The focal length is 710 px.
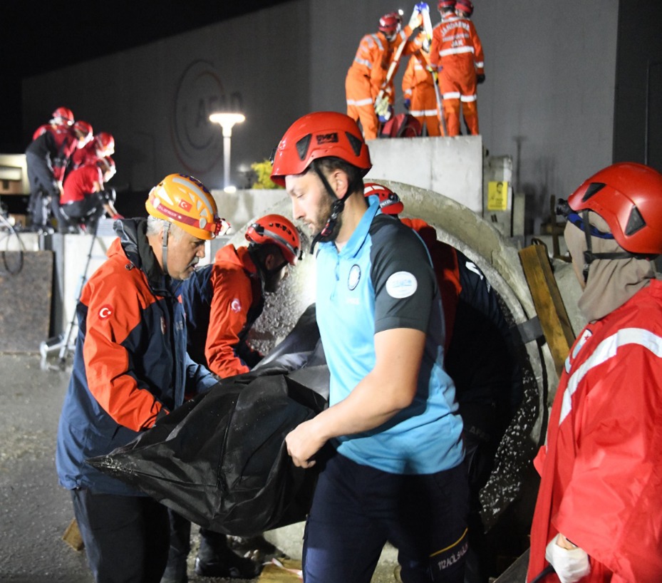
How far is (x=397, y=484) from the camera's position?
201 centimetres

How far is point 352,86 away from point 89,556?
21.8 feet

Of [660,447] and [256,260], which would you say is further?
[256,260]

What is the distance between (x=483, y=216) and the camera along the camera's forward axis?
6.05m

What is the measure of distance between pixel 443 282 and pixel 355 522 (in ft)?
5.20

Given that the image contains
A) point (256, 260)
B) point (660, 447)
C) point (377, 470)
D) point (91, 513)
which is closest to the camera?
point (660, 447)

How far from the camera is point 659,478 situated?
1596 mm

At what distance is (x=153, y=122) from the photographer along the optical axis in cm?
2092

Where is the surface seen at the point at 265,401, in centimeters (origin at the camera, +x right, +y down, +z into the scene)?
(-21, 35, 228)

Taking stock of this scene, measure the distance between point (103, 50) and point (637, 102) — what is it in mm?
15569

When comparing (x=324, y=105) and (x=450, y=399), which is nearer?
(x=450, y=399)

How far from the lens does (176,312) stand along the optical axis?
2768 mm

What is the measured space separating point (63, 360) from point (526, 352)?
19.8ft

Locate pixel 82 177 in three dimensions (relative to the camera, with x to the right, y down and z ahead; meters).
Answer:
(-4.07, -1.87, 11.68)

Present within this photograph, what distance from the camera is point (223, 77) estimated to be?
62.3 ft

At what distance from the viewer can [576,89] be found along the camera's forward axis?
12.4m

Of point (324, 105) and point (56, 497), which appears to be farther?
point (324, 105)

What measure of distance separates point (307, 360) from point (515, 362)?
4.07ft

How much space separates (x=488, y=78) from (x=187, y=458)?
12.8 metres

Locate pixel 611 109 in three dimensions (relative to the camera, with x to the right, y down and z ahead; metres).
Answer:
(4.69, -3.04, 11.94)

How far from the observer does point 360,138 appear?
2.09 metres

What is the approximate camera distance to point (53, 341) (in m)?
8.51

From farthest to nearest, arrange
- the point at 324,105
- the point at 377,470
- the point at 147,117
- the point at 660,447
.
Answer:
1. the point at 147,117
2. the point at 324,105
3. the point at 377,470
4. the point at 660,447
